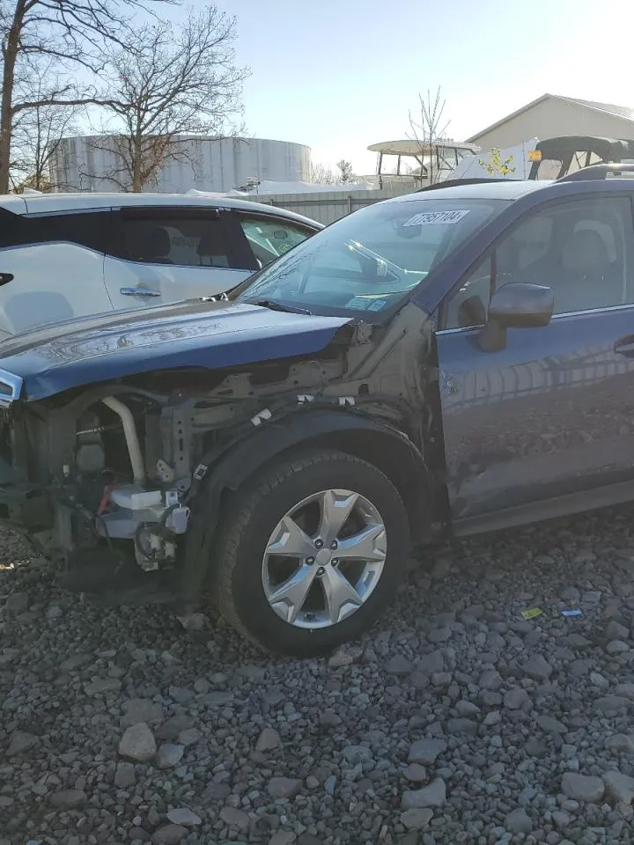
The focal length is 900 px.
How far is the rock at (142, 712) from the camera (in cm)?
312.5
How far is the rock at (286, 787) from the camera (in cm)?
274.0
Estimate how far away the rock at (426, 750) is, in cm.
292.0
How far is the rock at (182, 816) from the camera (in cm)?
261.3
